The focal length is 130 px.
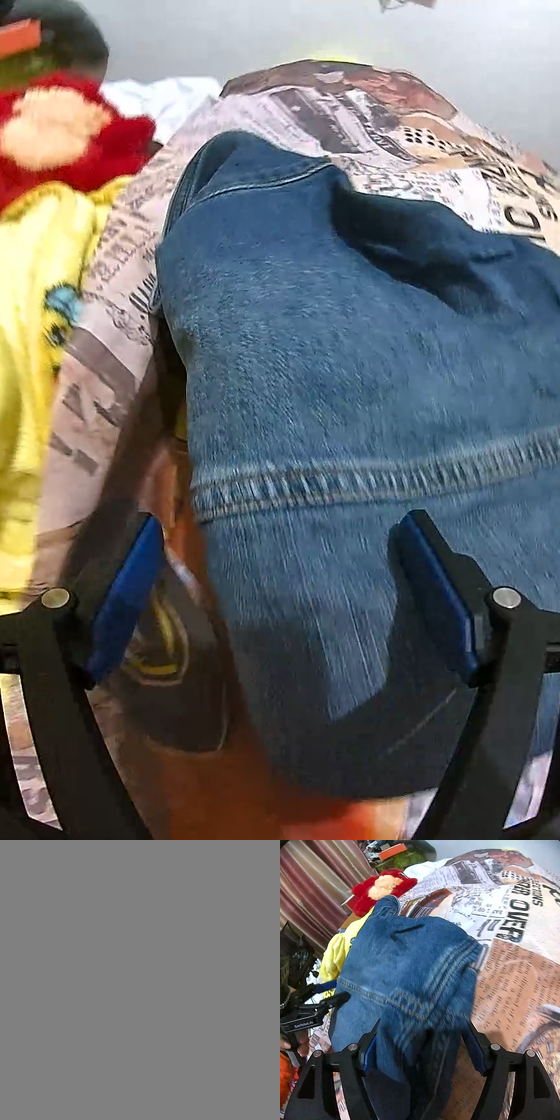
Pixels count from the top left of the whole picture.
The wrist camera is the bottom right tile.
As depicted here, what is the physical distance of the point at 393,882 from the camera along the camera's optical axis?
1.403 feet

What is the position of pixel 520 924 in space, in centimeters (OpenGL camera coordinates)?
(15.9, 9.0, -15.1)

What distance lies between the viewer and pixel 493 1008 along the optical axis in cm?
13.6

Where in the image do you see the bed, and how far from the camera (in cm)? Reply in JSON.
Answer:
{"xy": [530, 991], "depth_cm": 11.8}

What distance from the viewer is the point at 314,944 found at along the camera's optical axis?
4.070 feet

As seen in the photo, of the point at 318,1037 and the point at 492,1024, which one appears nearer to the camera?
the point at 492,1024

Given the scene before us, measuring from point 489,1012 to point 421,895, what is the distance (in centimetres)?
35.0

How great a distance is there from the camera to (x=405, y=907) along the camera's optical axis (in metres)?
0.30

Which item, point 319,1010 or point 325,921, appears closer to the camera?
point 319,1010

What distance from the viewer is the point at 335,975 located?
1.093 ft

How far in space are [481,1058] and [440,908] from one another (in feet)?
1.00

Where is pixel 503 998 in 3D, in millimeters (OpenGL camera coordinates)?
(100, -21, -135)

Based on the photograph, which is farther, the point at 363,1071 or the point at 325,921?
the point at 325,921

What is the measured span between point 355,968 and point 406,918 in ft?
0.38

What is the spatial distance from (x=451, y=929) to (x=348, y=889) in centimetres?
169.0

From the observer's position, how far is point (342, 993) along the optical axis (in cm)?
18.3

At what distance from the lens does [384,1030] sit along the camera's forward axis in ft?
0.30

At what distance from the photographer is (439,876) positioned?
1.223ft
